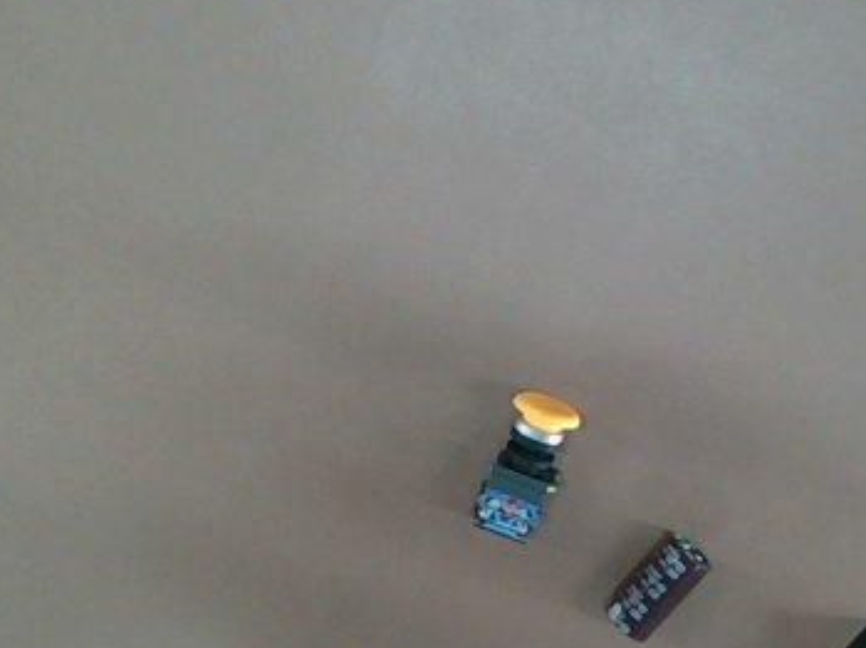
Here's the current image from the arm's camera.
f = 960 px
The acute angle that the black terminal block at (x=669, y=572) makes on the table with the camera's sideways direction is 51°.
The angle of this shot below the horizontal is 78°.
